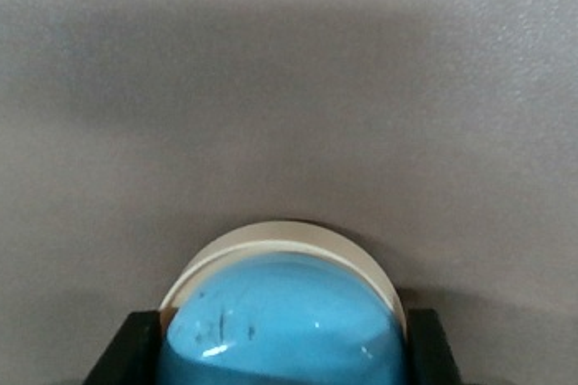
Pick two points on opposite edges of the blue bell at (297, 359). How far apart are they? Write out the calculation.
Physical size ≈ 5.4 cm
Edges: (159, 359), (407, 359)
Apparent size = 407 - 159 = 248 px
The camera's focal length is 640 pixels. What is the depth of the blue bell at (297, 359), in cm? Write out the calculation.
Distance from the camera = focal length × physical size / apparent size = 640 × 5.4 / 248 = 13.9 cm
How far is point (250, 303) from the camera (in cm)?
13.3
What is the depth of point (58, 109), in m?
0.168
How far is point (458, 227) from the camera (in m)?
0.162
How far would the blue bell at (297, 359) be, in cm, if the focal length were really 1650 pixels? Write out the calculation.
Distance from the camera = focal length × physical size / apparent size = 1650 × 5.4 / 248 = 35.9 cm
